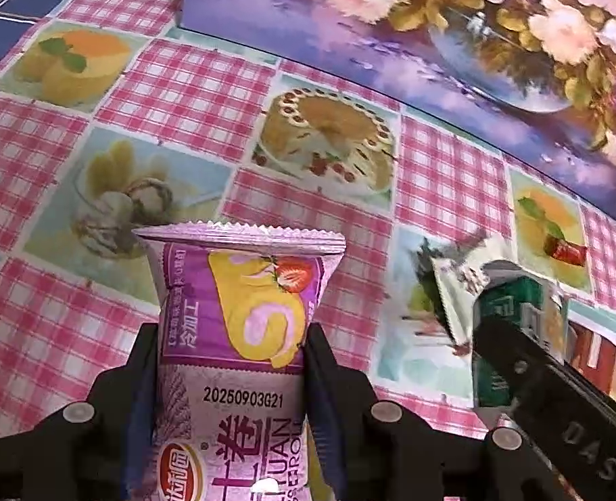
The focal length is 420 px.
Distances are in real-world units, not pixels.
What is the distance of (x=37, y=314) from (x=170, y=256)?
0.169 meters

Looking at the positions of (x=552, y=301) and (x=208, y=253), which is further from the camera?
(x=552, y=301)

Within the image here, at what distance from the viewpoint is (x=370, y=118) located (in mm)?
363

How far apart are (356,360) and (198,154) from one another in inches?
7.28

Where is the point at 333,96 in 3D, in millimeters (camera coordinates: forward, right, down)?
(364, 27, -140)

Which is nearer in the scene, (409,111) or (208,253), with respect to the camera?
(208,253)

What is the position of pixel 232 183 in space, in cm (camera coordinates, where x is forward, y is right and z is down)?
(29.3, -5.4, -4.8)

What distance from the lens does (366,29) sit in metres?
0.341

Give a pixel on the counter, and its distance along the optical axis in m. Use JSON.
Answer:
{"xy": [13, 170], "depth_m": 0.246}

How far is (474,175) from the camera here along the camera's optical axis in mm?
372

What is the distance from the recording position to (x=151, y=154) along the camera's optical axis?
0.933ft

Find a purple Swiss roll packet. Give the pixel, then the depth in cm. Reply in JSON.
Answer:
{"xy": [239, 373], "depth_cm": 9.6}

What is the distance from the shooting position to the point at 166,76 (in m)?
0.323

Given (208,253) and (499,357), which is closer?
(208,253)

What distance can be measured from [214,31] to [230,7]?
0.102ft

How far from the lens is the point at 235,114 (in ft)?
1.063

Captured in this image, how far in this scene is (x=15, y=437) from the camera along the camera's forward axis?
0.203 feet

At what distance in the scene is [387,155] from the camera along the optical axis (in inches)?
13.76

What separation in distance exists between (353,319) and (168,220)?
14.0cm
